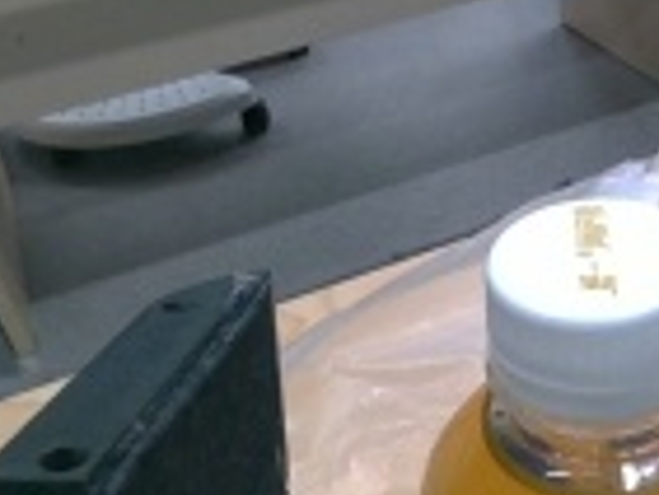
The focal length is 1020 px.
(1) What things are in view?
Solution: Capped bottle, clear plastic bag, dark block with holes, pale footrest-like object, grey floor
(2) Give me the range from the camera to the white cap near 600,305. [meters]
Solution: 0.12 m
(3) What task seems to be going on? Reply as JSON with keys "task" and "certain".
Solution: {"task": "possibly reaching for or handling a bottle", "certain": false}
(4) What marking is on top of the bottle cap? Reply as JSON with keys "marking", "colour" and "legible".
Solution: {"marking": "small printed characters", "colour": "yellowish brown", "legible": false}
(5) Say the depth of the spot at pixel 170,25. [meters]
Solution: 1.34 m
(6) Compute the norm of the vector from the white cap near 600,305 to the spot at pixel 282,282. [meters]
Solution: 1.42 m
